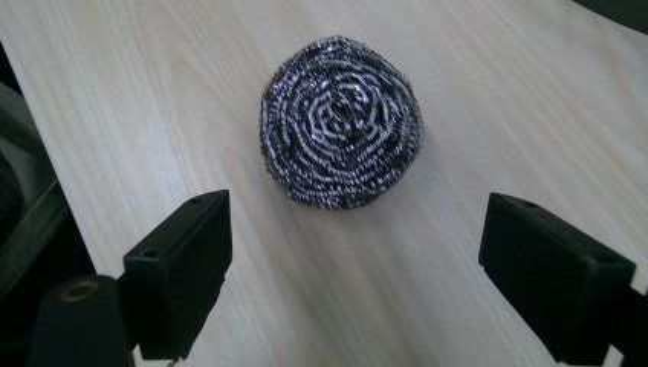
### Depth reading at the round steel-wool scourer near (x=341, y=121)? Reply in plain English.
Looks like 113 millimeters.

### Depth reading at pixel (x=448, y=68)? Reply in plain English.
Looks like 157 millimeters.

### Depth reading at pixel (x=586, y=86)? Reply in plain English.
Looks like 155 millimeters.

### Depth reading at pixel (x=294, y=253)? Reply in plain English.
Looks like 142 millimeters.

